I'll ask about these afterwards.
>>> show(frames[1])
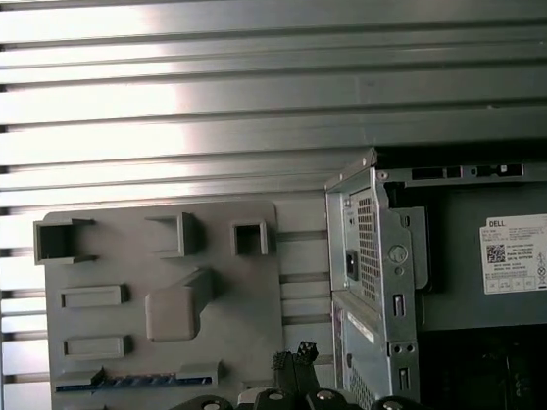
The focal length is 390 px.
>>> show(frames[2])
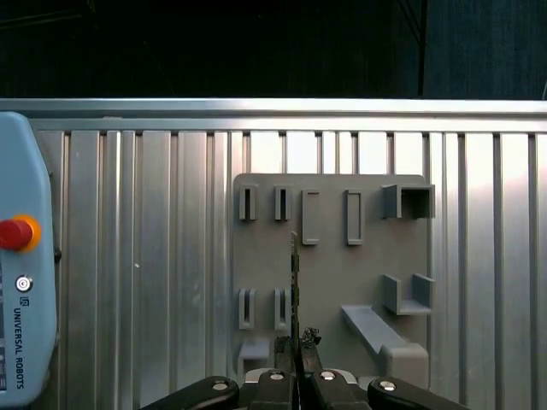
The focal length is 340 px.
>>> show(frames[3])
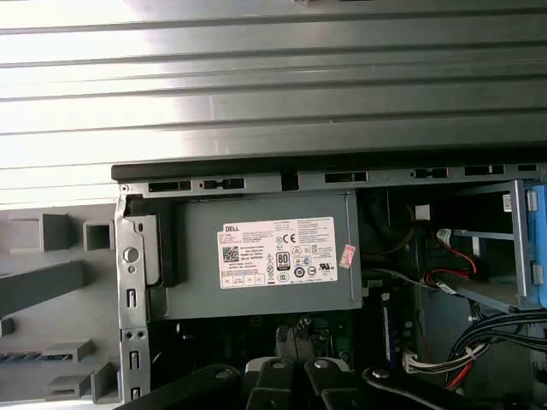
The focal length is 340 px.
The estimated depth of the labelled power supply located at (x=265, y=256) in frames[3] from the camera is 22.3 cm.
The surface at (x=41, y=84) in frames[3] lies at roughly 38.0 cm from the camera.
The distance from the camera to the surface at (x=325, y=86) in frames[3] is 38.5 cm.
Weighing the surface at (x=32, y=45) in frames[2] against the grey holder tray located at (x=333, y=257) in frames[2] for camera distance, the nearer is the grey holder tray located at (x=333, y=257) in frames[2].
